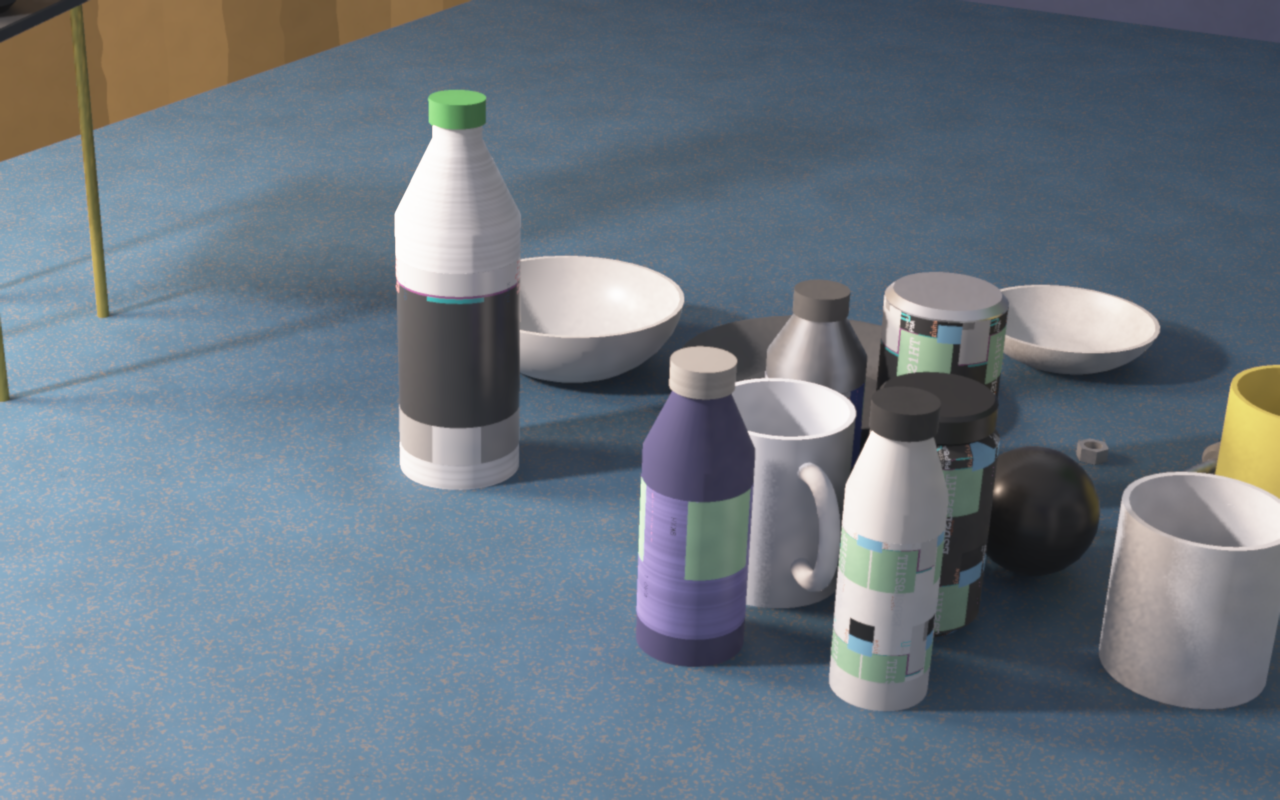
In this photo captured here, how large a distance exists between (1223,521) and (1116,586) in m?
0.07

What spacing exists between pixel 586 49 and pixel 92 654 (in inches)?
47.75

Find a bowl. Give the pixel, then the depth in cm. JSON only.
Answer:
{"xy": [1075, 329], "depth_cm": 128.1}

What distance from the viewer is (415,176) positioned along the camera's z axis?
1.00 meters

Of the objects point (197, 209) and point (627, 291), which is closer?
point (627, 291)

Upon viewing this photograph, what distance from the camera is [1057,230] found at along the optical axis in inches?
58.70

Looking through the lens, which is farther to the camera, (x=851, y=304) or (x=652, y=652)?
(x=851, y=304)

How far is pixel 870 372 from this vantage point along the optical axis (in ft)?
3.95

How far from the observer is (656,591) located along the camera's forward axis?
0.88m

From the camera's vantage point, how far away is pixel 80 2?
1.16 metres

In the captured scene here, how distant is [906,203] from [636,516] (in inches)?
23.66

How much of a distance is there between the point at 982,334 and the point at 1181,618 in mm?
201

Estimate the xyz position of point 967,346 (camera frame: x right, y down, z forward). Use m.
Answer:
(0.171, -0.028, 0.992)

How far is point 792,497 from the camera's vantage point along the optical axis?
0.92 m

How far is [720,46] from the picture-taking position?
6.589ft

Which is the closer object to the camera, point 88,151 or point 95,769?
point 95,769

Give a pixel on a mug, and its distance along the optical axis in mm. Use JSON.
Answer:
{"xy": [796, 488], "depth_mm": 916}

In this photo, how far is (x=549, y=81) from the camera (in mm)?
1855

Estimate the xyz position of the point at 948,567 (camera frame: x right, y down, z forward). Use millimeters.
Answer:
(147, 80, 900)
